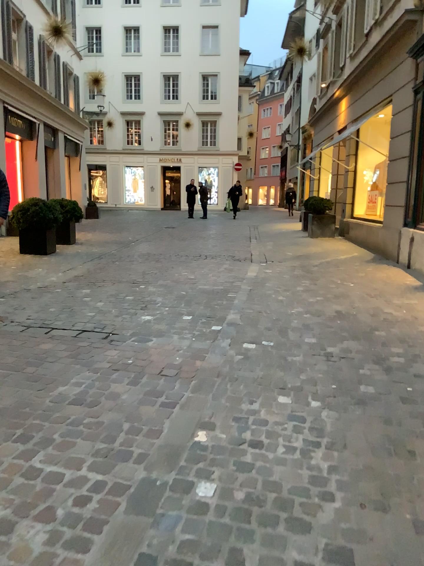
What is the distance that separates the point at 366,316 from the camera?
15.1 ft

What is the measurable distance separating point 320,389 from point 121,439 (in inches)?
51.3

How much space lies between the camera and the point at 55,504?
5.99 ft

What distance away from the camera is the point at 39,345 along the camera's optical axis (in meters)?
3.53

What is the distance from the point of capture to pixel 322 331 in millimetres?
4105

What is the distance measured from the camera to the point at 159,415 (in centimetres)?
254

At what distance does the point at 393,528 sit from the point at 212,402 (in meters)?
1.20

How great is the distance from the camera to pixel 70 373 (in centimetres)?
303

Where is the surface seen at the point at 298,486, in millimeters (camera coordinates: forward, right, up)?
(1985, 369, -889)

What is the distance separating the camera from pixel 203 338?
150 inches

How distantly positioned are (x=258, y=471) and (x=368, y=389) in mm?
1170

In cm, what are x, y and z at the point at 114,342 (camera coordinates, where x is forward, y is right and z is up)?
(361, -74, -51)

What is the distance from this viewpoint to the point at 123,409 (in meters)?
2.59

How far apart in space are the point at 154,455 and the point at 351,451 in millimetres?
945

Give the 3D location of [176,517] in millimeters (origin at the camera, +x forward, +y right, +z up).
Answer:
(1780, -131, -915)

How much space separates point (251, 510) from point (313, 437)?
2.15 ft

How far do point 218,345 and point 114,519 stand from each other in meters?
2.00

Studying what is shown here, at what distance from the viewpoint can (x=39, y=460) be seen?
211 centimetres
